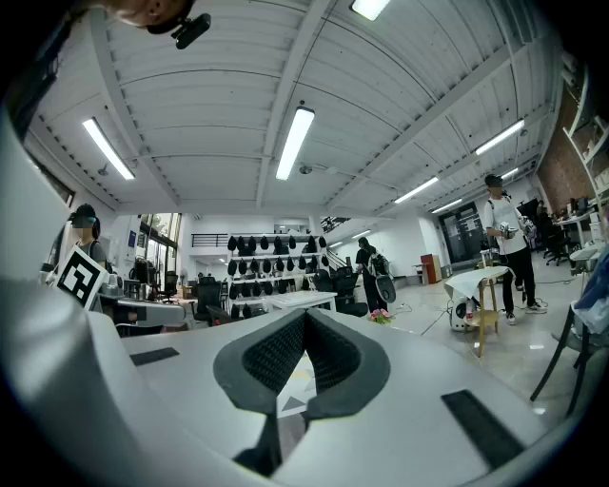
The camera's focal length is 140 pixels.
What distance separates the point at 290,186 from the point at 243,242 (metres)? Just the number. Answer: 1.54
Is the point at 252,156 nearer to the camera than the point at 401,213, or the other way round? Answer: point at 252,156
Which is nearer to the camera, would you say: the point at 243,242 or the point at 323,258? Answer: point at 243,242
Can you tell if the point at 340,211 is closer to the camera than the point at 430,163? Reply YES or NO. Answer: NO.
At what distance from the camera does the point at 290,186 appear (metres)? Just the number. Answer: 3.05
